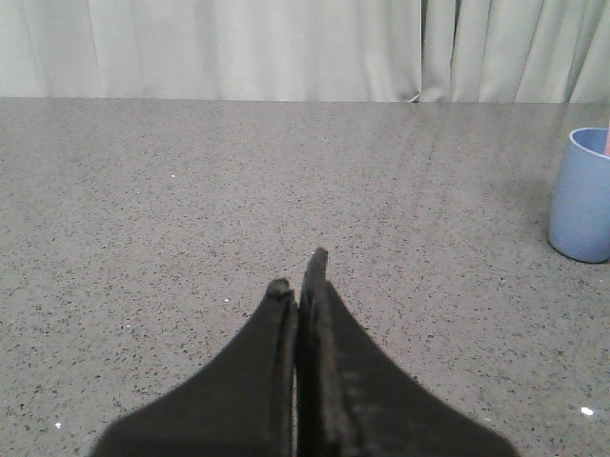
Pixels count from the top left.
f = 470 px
* **the blue cup at (581, 195) depth (meters):** 0.395
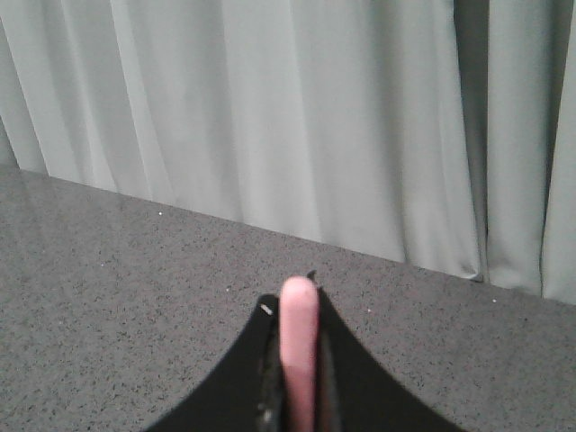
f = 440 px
* **pixel (345, 232) depth (meters):** 0.583
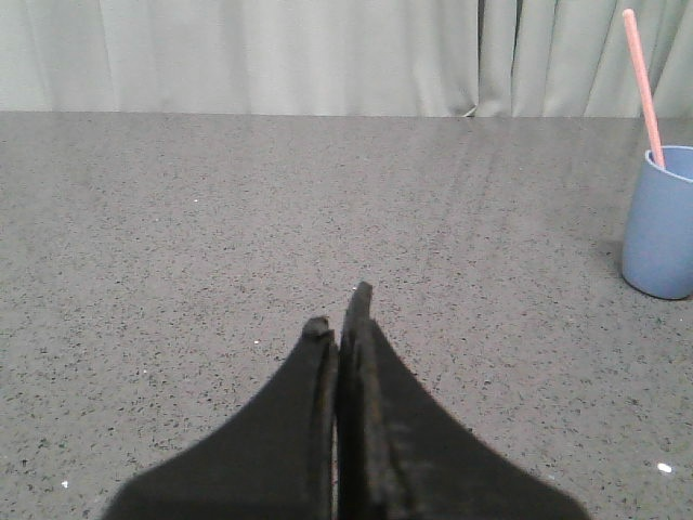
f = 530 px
* **pixel (89, 70) depth (meters):** 0.728
